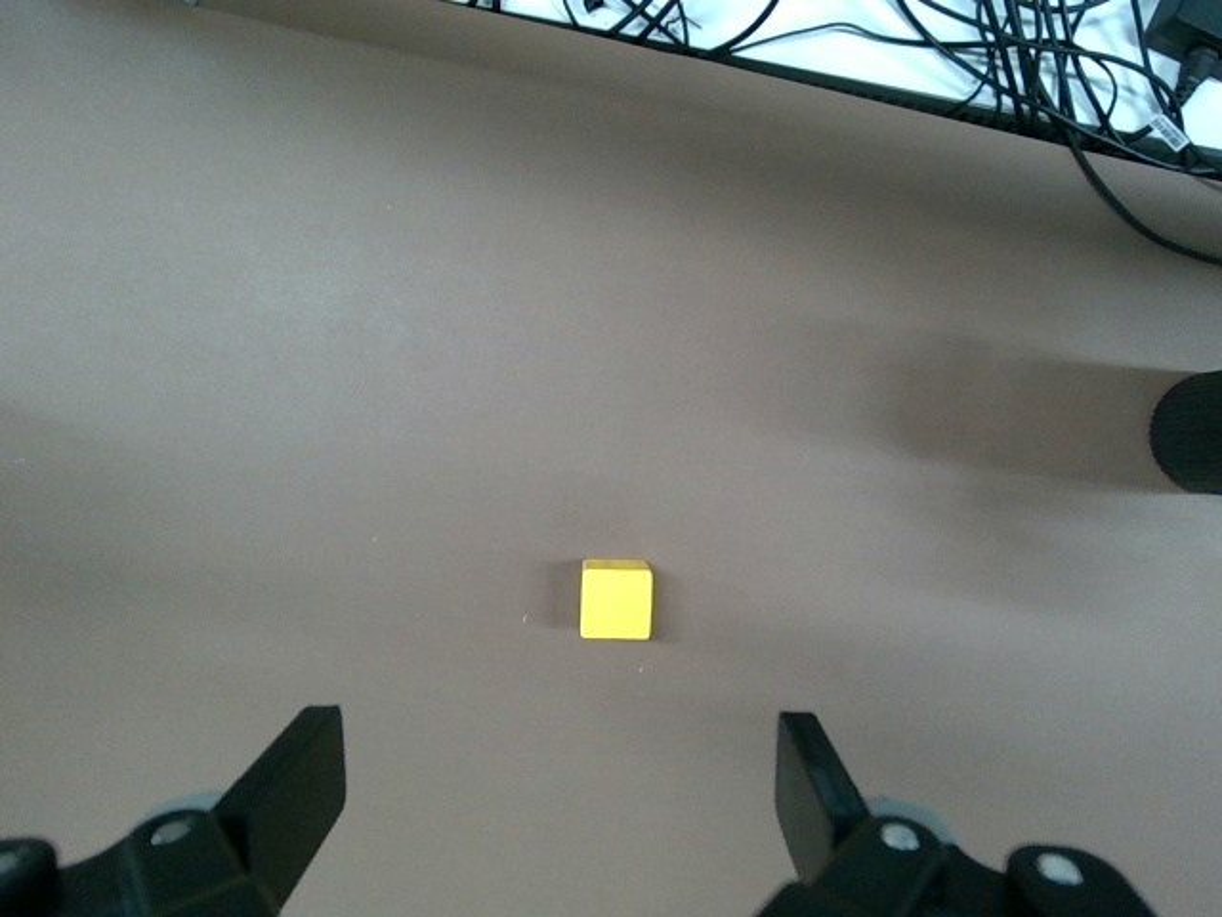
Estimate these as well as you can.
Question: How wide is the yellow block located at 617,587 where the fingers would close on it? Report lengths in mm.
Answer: My estimate is 50 mm.

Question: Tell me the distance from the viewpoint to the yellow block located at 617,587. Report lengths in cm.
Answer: The camera is 52.3 cm from the yellow block located at 617,587.

